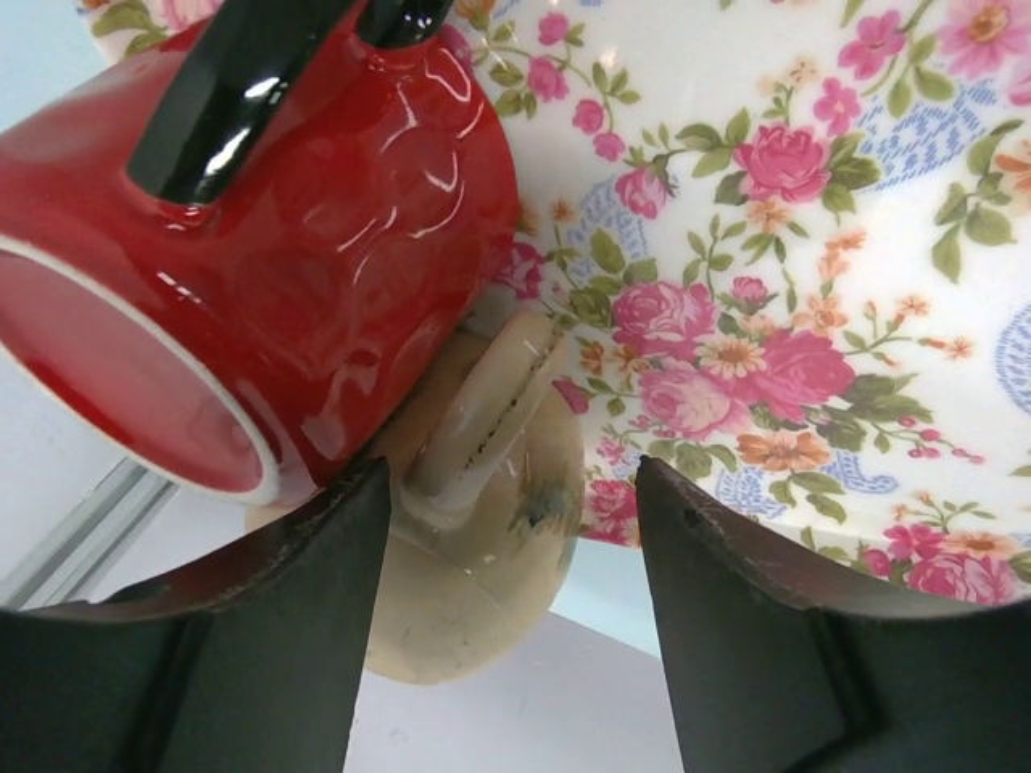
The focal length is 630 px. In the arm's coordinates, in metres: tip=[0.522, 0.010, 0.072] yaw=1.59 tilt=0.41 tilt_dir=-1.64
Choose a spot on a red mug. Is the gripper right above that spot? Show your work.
Red mug: pixel (260, 218)
Where the gripper would land: (584, 331)
Gap right in the picture: about -0.034 m
Gap up in the picture: about 0.070 m
Picture right, in the arm's axes = (cos(yaw), sin(yaw)) = (cos(1.59), sin(1.59)) = (-0.019, 1.000)
Picture up, in the arm's axes = (-sin(yaw), cos(yaw)) = (-1.000, -0.019)
Move = gap right * picture right + gap up * picture up = -0.034 * (-0.019, 1.000) + 0.070 * (-1.000, -0.019) = (-0.069, -0.035) m
New position = tip + move = (0.522, 0.010) + (-0.069, -0.035) = (0.453, -0.025) m
Length of the move = sqrt((-0.069)^2 + (-0.035)^2) = 0.077 m
Lined up (within 0.02 m)? 0.077 >= 0.02, so no
